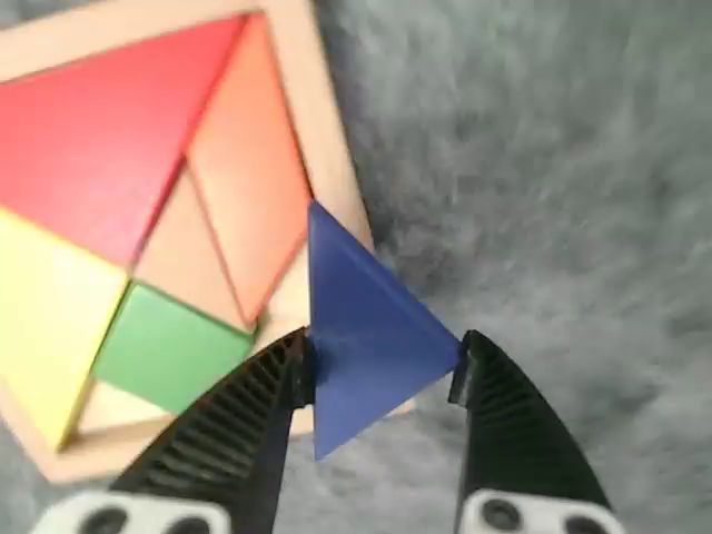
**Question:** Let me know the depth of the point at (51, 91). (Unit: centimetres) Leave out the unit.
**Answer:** 11.4

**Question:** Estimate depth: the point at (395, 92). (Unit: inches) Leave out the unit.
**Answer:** 4.7

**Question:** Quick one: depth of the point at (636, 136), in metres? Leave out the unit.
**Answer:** 0.123

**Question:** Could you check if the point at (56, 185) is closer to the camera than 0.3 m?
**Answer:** yes

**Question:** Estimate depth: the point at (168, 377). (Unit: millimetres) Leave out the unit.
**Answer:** 142

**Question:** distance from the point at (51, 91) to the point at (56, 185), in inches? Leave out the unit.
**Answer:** 0.9

